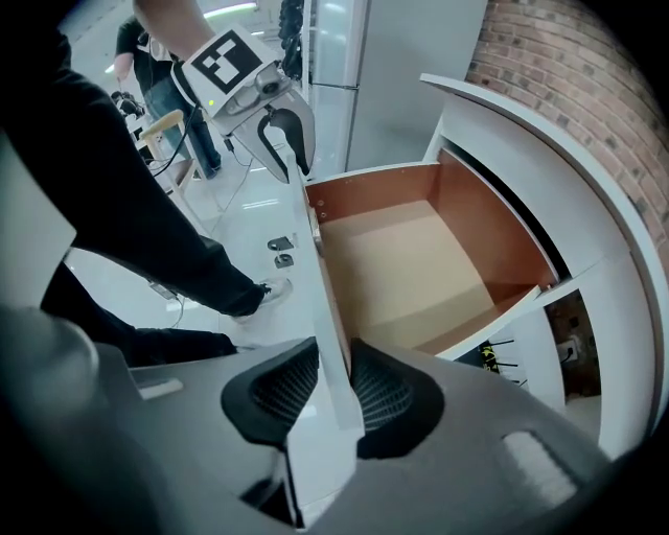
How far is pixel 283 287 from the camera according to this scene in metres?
0.691

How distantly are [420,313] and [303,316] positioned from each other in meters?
0.544

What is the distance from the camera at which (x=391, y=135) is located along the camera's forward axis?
1.727 feet

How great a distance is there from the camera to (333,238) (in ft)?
0.964

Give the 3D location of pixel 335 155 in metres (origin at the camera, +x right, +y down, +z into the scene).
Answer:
(0.003, -0.445, 0.600)

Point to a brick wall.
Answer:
(564,51)

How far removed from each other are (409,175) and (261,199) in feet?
3.318

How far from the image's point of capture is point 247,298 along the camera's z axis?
52.4cm

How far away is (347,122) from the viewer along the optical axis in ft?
1.511

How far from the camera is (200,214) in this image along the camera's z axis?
93.3 cm

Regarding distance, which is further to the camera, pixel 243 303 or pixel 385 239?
pixel 243 303

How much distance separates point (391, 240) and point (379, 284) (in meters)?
0.089

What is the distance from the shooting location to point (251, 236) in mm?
849

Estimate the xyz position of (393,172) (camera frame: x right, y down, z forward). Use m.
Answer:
(0.107, -0.159, 0.257)

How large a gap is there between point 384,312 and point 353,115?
0.624m

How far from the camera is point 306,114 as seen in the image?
159 millimetres

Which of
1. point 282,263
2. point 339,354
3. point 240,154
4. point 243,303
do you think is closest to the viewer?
point 339,354

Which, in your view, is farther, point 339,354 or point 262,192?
point 262,192
